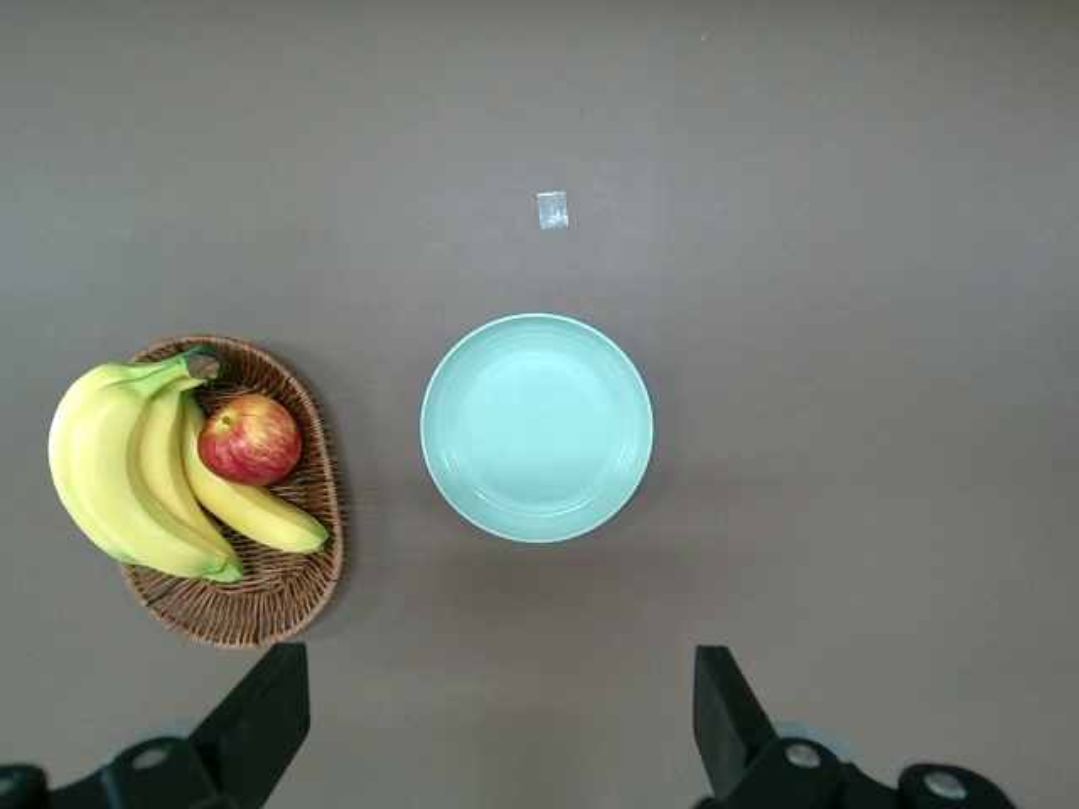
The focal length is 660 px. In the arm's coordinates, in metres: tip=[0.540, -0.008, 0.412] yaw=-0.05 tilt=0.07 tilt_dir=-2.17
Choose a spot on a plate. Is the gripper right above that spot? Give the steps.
Plate: at (536, 408)
Where the gripper would land: (551, 412)
Gap right in the picture: about -0.013 m
Gap up in the picture: about 0.002 m
Picture right, in the arm's axes = (cos(yaw), sin(yaw)) = (cos(-0.05), sin(-0.05)) = (0.999, -0.050)
Picture up, in the arm's axes = (-sin(yaw), cos(yaw)) = (0.050, 0.999)
Move = gap right * picture right + gap up * picture up = -0.013 * (0.999, -0.050) + 0.002 * (0.050, 0.999) = (-0.013, 0.003) m
Target = tip + move = (0.540, -0.008) + (-0.013, 0.003) = (0.527, -0.005) m
Distance to move = sqrt((-0.013)^2 + 0.003^2) = 0.013 m
Lined up (within 0.02 m)? 0.013 < 0.02, so yes
